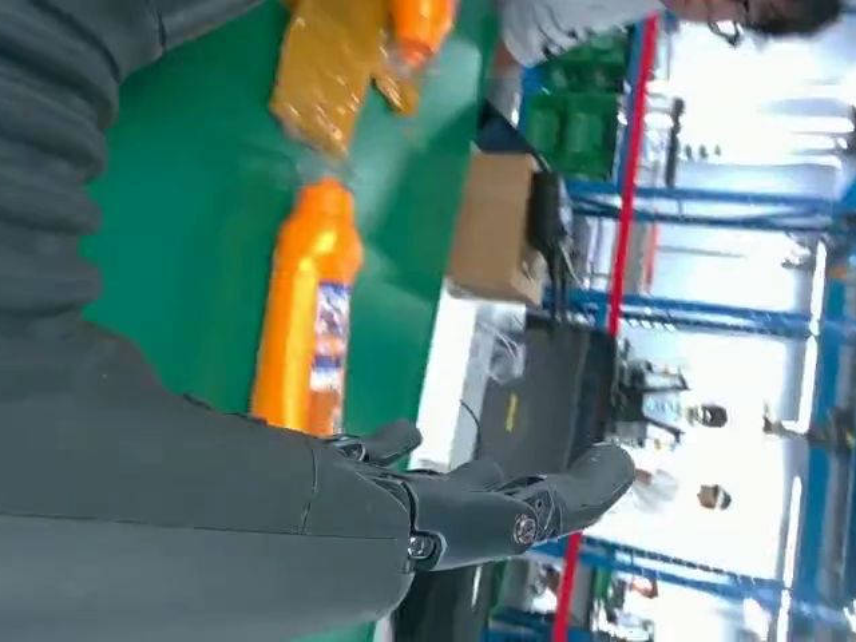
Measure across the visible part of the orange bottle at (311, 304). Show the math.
Actual span ≈ 7.0 cm
Opposite edges: (268, 299), (349, 310)
Apparent span = √((349 − 268)² + (310 − 299)²) = 82 px
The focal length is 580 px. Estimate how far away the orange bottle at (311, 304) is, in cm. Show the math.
Distance = focal length × actual span / apparent span = 580 × 7.0 / 82 = 49.5 cm
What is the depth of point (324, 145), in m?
0.573
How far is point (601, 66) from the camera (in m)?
2.650
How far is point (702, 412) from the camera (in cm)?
389.0
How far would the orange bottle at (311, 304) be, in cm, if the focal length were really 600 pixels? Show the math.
Distance = focal length × actual span / apparent span = 600 × 7.0 / 82 = 51.2 cm
